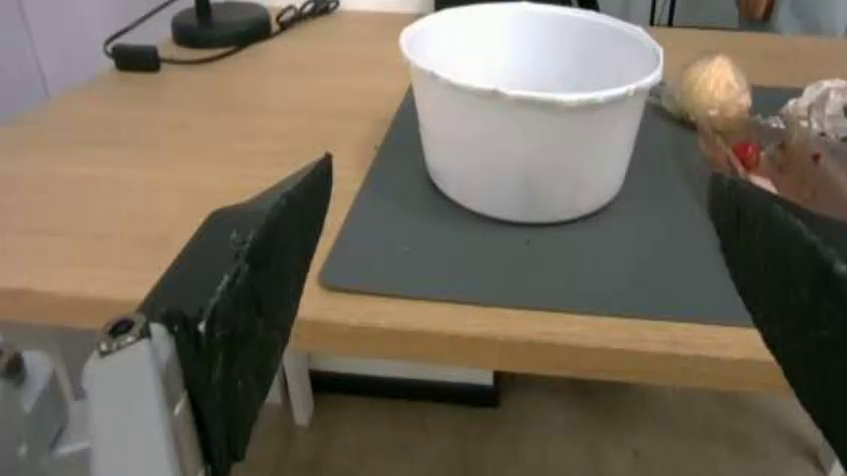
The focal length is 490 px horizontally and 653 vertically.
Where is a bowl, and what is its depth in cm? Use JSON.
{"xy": [530, 105], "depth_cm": 33.7}
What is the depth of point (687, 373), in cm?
30.9
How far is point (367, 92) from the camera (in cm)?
61.5
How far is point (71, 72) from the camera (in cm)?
98.2
